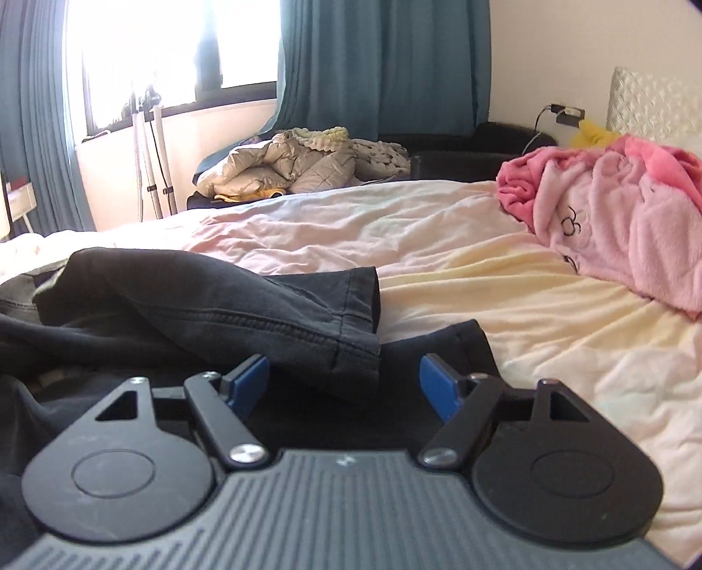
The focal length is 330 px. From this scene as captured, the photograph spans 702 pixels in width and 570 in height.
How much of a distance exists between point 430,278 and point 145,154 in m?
1.450

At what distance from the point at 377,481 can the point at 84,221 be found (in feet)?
6.918

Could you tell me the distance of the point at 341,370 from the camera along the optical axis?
17.4 centimetres

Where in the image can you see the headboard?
(654, 104)

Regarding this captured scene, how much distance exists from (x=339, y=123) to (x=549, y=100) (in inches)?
41.03

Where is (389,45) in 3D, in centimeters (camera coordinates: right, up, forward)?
(23.4, 121.2, 134.4)

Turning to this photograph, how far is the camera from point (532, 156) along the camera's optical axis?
54.4cm

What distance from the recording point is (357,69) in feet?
4.546

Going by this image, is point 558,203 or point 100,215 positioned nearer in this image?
point 558,203

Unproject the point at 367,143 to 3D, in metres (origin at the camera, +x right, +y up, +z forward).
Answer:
(0.102, 0.612, 1.348)

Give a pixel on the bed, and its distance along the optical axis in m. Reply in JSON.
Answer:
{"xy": [505, 307], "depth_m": 0.337}

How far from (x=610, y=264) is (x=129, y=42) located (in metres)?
2.337

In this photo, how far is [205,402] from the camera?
0.247ft

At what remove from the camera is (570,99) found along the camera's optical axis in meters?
0.975

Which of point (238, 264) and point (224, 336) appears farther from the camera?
point (238, 264)

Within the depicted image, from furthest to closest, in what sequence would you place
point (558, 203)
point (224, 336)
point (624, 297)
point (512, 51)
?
1. point (512, 51)
2. point (558, 203)
3. point (624, 297)
4. point (224, 336)

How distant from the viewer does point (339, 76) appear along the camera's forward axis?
138.1cm

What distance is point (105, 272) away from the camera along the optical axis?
0.215 metres

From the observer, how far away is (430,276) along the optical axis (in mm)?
387
